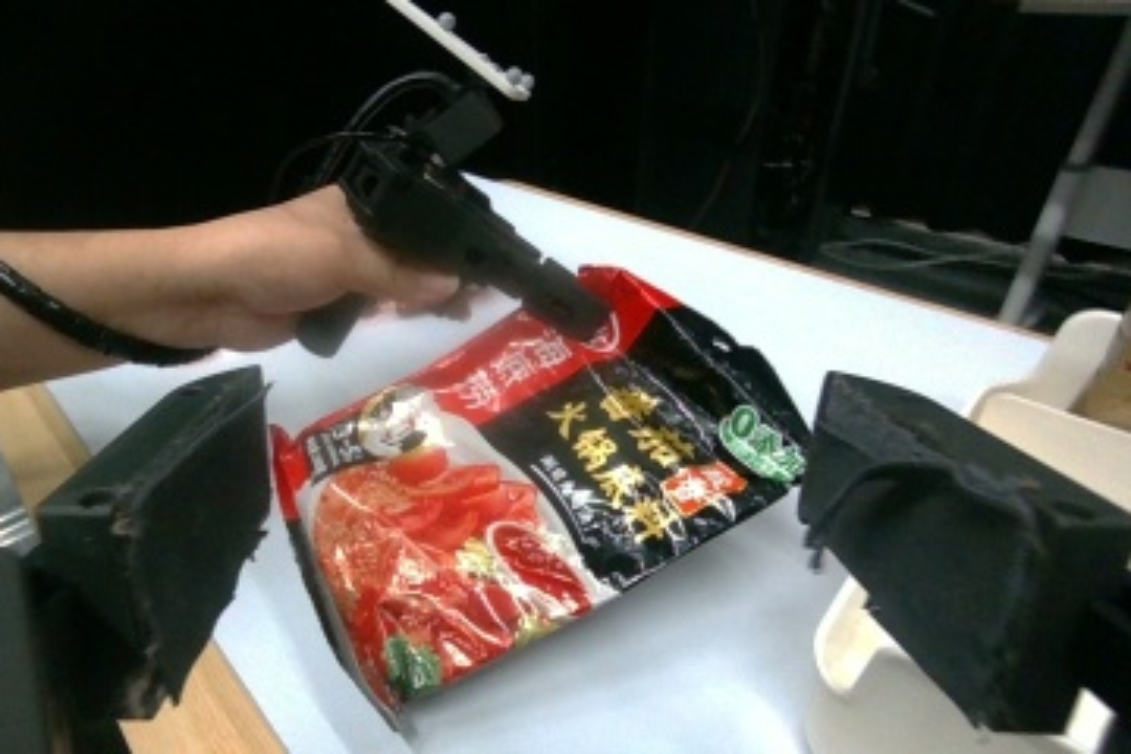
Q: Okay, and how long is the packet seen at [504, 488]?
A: around 207 mm
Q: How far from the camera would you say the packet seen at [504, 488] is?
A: around 291 mm
